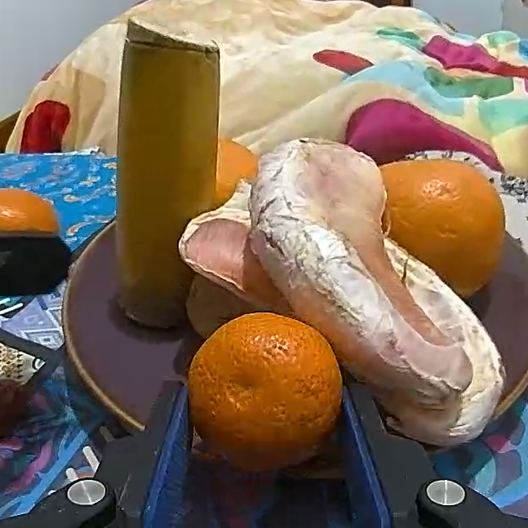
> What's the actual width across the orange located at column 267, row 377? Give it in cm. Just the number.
3.4
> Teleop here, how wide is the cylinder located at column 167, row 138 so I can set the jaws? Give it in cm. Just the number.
3.5
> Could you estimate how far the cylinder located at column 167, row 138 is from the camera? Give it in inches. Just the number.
6.4
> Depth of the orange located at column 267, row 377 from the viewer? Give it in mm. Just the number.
104
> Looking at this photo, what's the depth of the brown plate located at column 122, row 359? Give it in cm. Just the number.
17.6
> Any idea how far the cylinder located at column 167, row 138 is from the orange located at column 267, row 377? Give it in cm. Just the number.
9.5
